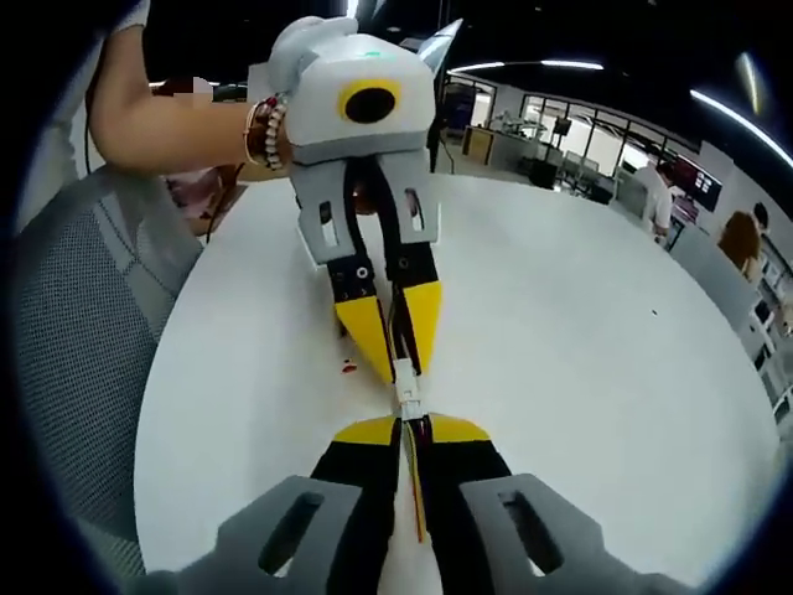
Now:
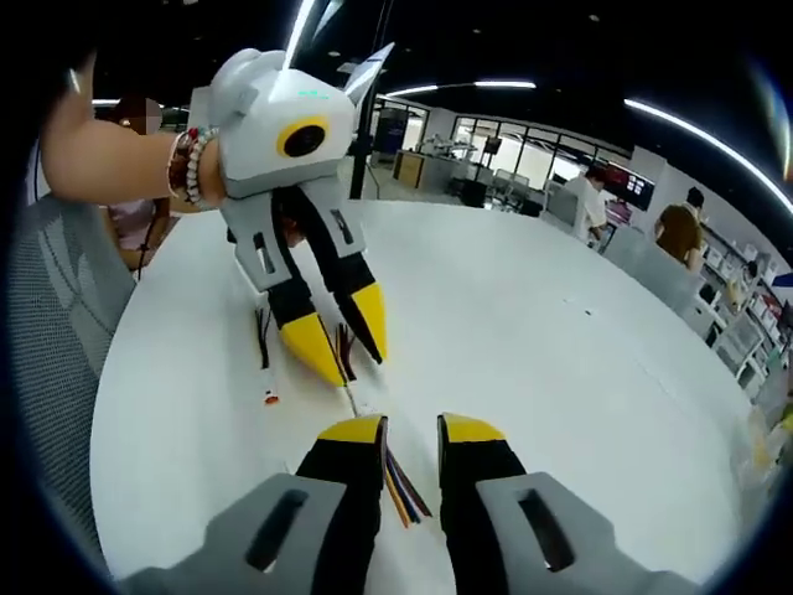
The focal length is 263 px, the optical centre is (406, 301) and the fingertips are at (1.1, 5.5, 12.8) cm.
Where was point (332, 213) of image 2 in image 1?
[406, 192]
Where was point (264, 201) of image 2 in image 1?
[335, 170]
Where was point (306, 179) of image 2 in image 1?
[380, 151]
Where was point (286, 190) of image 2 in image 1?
[360, 160]
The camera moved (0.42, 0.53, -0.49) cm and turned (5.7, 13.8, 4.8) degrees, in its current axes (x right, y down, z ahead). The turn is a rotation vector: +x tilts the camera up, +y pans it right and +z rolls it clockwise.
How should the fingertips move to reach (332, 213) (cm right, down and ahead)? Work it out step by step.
In image 1: (406, 192)
Lens distortion: small
With the camera's turn undone = (406, 192) rotated by (-5.7, -13.8, -4.8) degrees = (334, 222)
Shift in y = 222 - 213 = 9 px, too small to triangulate
Depth ≈ 16.2 cm
Right of the camera ≈ -4.9 cm
Down from the camera ≈ -5.8 cm
From the fingertips = (right, down, depth) - fingertips = (-4.9, -5.8, 16.2) - (1.1, 5.5, 12.8) = (-6.0, -11.3, 3.4) cm
Is that point where the fingertips would close? no
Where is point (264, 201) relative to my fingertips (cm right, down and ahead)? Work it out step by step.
In image 1: (335, 170)
Lens distortion: too large to triangulate
Depth ≈ 13.5 cm
Right of the camera ≈ -8.7 cm
Down from the camera ≈ -6.1 cm
From the fingertips = (right, down, depth) - fingertips = (-8.7, -6.1, 13.5) - (1.1, 5.5, 12.8) = (-9.8, -11.6, 0.7) cm
Is that point where the fingertips would close? no
